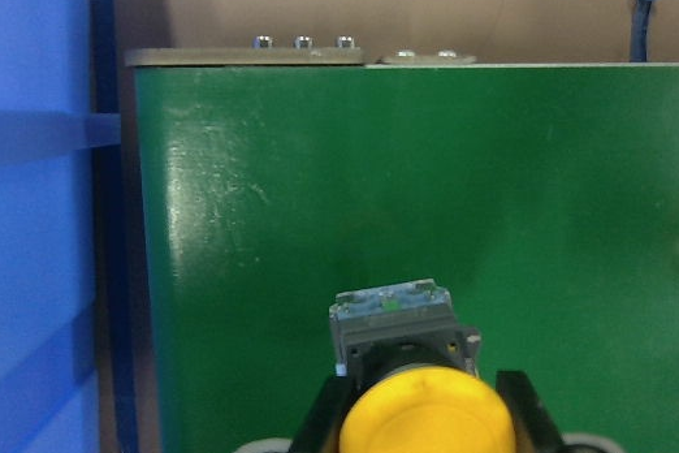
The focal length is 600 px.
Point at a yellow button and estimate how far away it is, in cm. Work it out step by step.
Position in the image: (427, 438)
Edge pixels: (340, 435), (513, 435)
Size in the image = 513 - 340 = 173 px
Physical size ≈ 3.5 cm
Depth = focal length · physical size / size in the image = 600 · 3.5 / 173 = 12.1 cm
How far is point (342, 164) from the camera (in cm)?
20.5
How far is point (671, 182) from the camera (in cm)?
21.7
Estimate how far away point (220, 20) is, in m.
0.268
